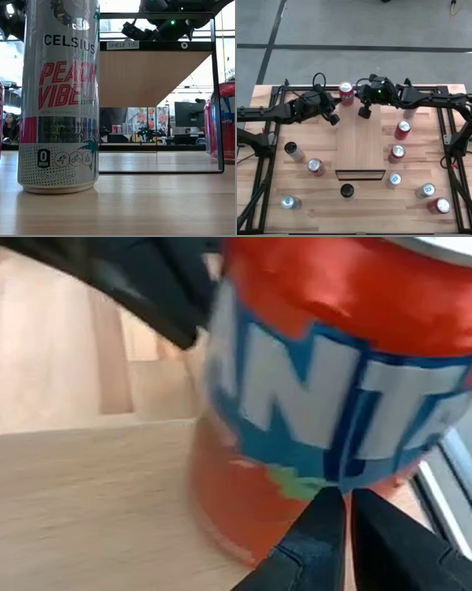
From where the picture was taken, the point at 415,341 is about 81 millimetres away.
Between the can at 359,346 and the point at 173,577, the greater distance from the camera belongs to the point at 173,577.
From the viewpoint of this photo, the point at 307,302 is 83 millimetres away.
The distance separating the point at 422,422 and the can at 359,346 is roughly 25 millimetres.
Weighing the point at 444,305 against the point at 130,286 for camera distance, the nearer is the point at 444,305.
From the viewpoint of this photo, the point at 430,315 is 79 millimetres away.
